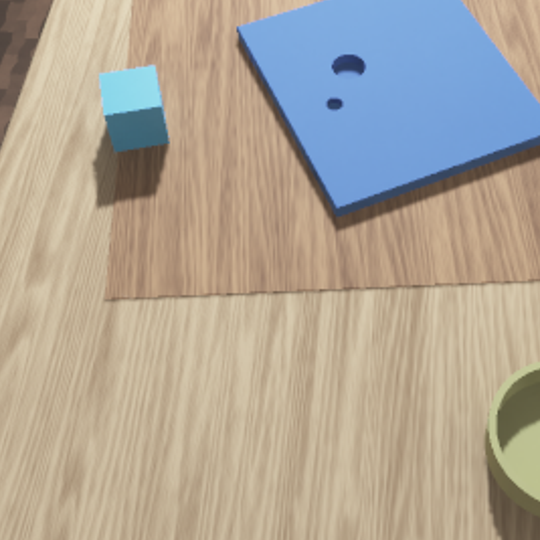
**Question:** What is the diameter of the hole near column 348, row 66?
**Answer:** 0.8 in

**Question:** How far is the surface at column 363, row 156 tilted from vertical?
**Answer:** 90°

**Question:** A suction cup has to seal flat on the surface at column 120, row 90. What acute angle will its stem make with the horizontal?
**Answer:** 90°

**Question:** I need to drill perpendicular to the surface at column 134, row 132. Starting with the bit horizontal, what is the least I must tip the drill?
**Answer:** 0°

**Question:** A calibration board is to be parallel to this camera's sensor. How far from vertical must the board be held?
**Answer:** 58°

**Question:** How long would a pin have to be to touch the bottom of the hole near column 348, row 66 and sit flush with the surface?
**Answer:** 0.3 in

